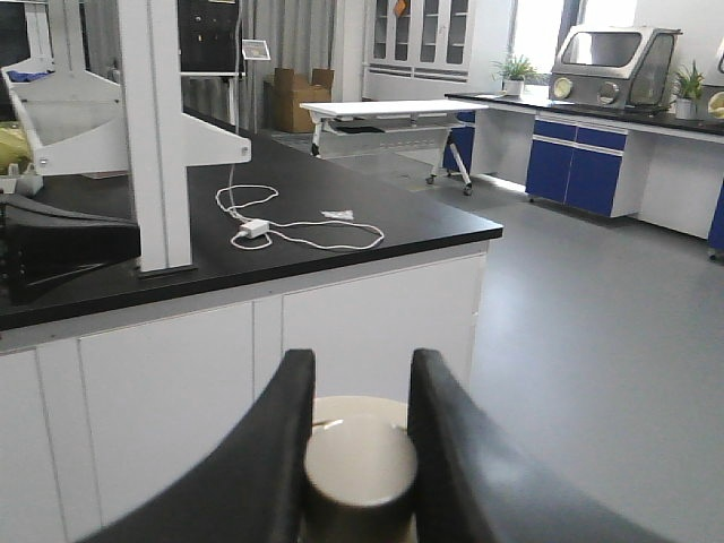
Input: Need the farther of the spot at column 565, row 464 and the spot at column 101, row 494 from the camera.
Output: the spot at column 565, row 464
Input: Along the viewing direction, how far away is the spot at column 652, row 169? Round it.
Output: 153 inches
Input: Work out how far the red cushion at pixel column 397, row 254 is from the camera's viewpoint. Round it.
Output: not visible
